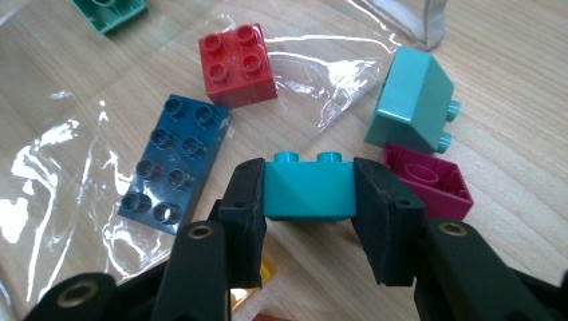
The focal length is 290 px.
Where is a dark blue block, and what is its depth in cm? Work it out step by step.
Location: (160, 198)
Endpoints: (149, 225), (202, 102)
Apparent span = sqrt((202 - 149)^2 + (225 - 102)^2) = 134 px
Actual span: about 6.1 cm
Distance from the camera = focal length * actual span / apparent span = 290 * 6.1 / 134 = 13.2 cm
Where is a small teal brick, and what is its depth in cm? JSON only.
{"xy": [107, 14], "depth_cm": 16.5}
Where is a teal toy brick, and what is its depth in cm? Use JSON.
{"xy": [414, 109], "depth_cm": 10.7}
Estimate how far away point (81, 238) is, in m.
0.140
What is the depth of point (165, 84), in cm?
15.9
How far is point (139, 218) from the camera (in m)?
0.128
